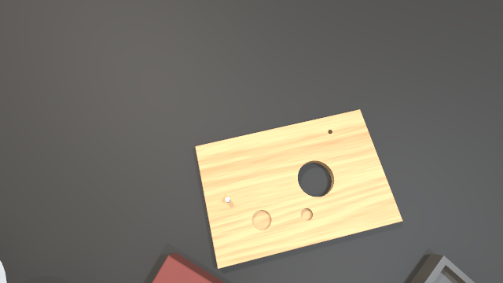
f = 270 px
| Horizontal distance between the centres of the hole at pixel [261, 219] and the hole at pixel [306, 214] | 40mm |
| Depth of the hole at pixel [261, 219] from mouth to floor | 4mm |
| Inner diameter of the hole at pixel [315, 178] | 34mm |
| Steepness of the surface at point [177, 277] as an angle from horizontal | 0° |
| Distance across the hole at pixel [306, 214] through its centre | 11mm |
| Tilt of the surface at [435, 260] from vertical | 1° |
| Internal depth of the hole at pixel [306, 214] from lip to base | 4mm |
